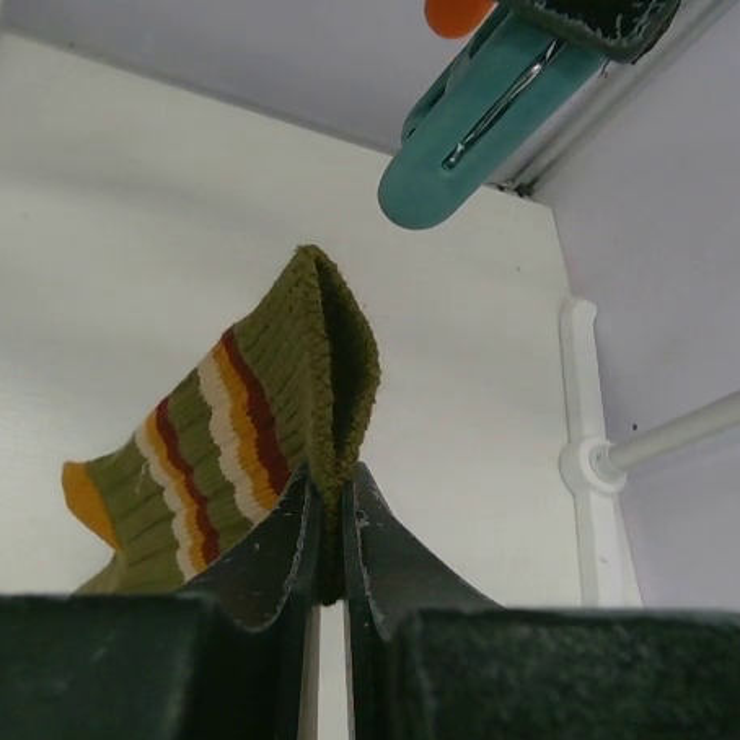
Swiping on a touchscreen showing this image from the sock at column 279, row 398 straight over to the teal clip at column 504, row 85, would the swipe go left or right?
right
Pick the item nearer the photo's right edge: the sock at column 279, row 398 or the teal clip at column 504, row 85?
the teal clip
